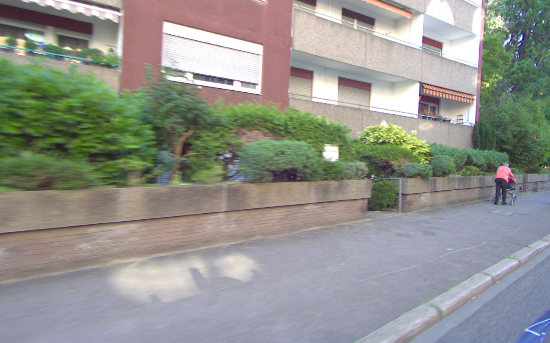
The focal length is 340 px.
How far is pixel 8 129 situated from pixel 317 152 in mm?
4497

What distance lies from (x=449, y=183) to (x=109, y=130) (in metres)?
9.86

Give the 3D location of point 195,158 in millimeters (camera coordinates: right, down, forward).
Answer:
(-1330, -204, 5613)

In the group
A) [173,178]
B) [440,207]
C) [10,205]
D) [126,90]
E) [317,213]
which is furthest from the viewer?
[440,207]

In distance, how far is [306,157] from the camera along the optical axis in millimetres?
5896

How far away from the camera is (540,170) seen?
18479 mm

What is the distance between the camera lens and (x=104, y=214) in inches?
158

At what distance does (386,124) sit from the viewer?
10.7 m

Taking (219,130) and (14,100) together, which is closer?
(14,100)

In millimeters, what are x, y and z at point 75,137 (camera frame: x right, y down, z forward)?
(-2529, -420, 4183)

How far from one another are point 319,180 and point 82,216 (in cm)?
417

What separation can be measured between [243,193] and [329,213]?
7.51 feet

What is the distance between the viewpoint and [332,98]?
44.2ft

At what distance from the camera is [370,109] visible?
1259 centimetres

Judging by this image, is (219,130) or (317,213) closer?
(219,130)

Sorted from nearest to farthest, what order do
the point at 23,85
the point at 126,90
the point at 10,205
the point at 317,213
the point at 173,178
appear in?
the point at 10,205 → the point at 23,85 → the point at 173,178 → the point at 317,213 → the point at 126,90

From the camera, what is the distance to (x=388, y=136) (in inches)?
389

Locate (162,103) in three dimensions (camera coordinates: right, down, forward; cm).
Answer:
(-178, -103, 525)

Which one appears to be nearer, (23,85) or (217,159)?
(23,85)

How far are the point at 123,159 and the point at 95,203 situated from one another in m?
0.63

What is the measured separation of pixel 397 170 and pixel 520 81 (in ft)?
114

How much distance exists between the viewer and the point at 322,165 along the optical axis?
679 centimetres

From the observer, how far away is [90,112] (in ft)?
13.5
